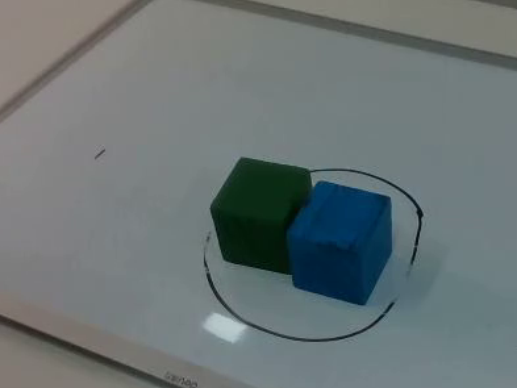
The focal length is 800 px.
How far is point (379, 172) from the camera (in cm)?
57.2
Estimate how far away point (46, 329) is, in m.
0.50
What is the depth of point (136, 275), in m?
0.52
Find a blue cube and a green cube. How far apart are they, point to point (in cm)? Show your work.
Blue cube: pixel (341, 233), depth ≈ 46.0 cm
Green cube: pixel (262, 194), depth ≈ 48.7 cm
Gap in the image plane ≈ 5.5 cm
Depth gap = 48.7 - 46.0 = 2.7 cm
Total distance = √(gap in the image plane² + depth gap²) = √(5.5² + 2.7²) = 6.1 cm
